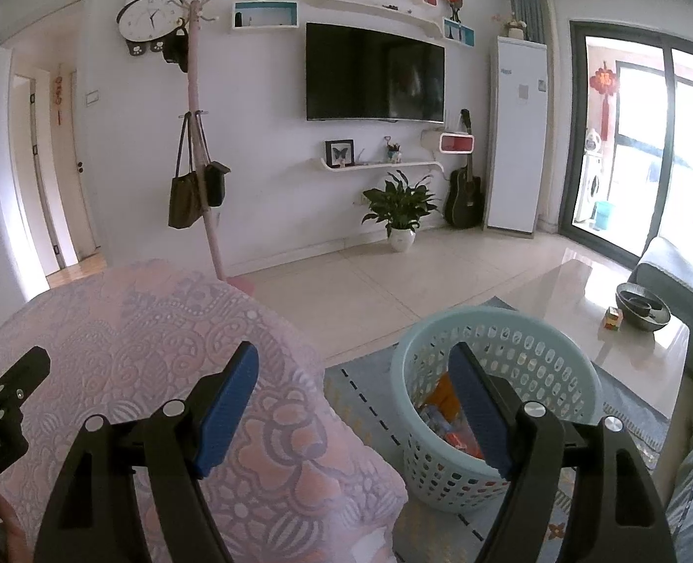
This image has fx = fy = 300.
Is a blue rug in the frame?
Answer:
yes
